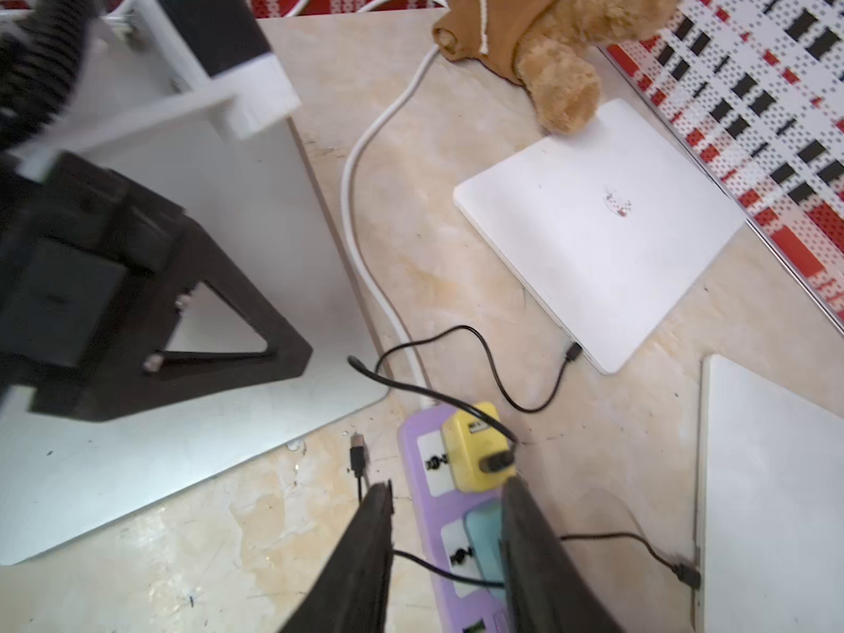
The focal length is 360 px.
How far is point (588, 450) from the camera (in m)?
0.283
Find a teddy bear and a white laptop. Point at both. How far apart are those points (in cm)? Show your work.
Teddy bear: pixel (526, 33), depth ≈ 39.6 cm
White laptop: pixel (601, 213), depth ≈ 37.6 cm
Offset across the image ≈ 20.4 cm
Depth offset = 39.6 - 37.6 = 2.0 cm
Distance = √(offset across the image² + depth offset²) = √(20.4² + 2.0²) = 20.5 cm
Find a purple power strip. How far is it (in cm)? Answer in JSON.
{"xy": [444, 509], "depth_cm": 21.7}
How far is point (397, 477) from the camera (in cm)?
24.6
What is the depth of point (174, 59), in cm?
12.3
